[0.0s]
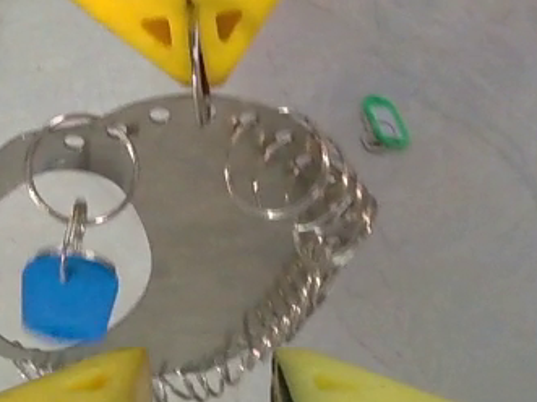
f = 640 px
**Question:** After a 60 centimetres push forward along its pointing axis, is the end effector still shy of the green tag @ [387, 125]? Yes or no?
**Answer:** No

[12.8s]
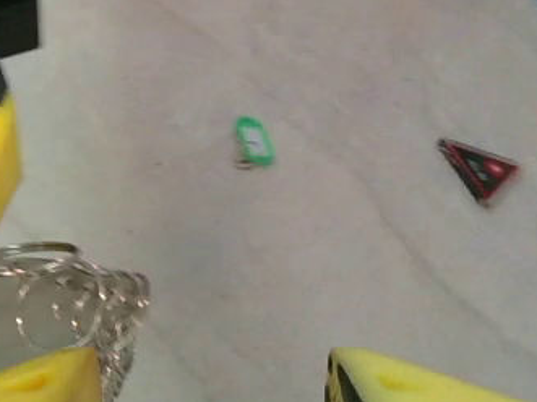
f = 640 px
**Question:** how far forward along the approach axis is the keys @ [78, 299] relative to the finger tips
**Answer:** 4.9 centimetres

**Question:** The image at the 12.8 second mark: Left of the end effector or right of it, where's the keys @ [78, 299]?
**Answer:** Left

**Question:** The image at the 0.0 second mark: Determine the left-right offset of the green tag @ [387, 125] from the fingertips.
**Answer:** 11.4 centimetres right

